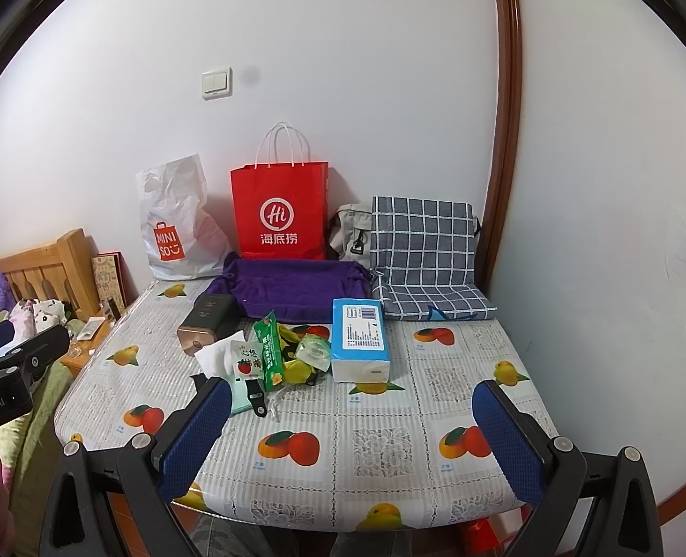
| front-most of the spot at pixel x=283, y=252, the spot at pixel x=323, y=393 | the spot at pixel x=323, y=393 |
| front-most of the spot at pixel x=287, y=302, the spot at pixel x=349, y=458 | the spot at pixel x=349, y=458 |
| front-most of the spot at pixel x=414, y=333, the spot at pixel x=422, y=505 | the spot at pixel x=422, y=505 |
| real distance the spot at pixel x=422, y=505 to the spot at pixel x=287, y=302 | 48.3 cm |
